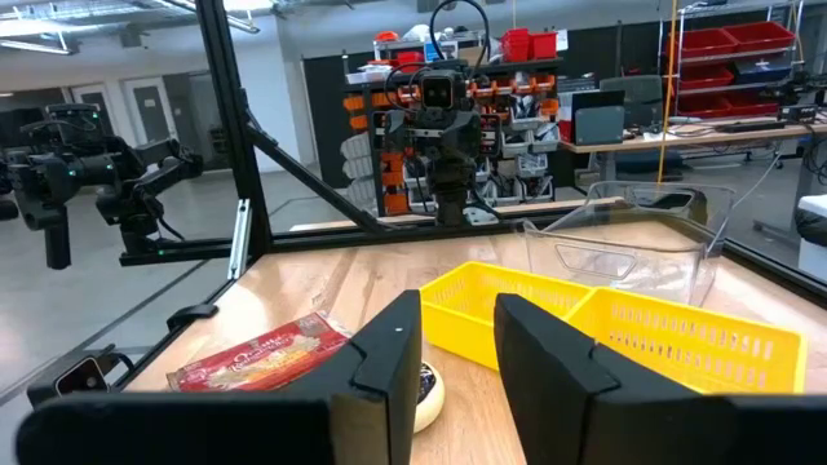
The yellow slotted plastic two-part basket seen at (719,353) lies to the gripper's right.
The red snack packet seen at (265,362) lies to the gripper's left.
In camera coordinates, the red snack packet seen at (265,362) has a depth of 41.1 cm.
Seen from the camera, the yellow slotted plastic two-part basket seen at (719,353) lies at a depth of 32.7 cm.
